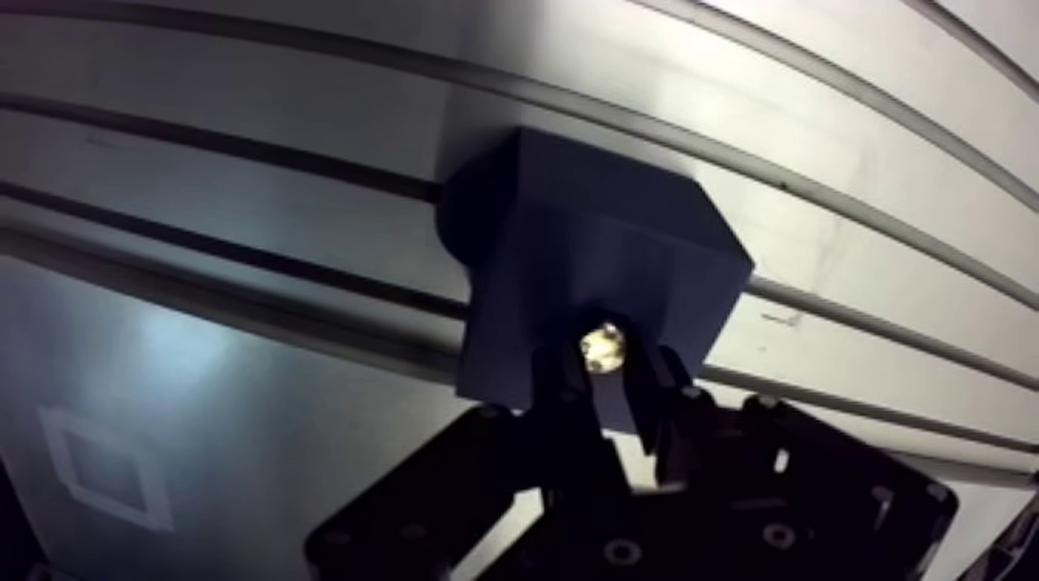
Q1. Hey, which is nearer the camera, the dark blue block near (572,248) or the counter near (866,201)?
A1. dark blue block

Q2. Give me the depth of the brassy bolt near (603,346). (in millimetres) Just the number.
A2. 174

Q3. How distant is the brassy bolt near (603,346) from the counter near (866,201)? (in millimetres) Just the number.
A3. 153

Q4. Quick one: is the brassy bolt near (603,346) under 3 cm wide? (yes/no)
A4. yes

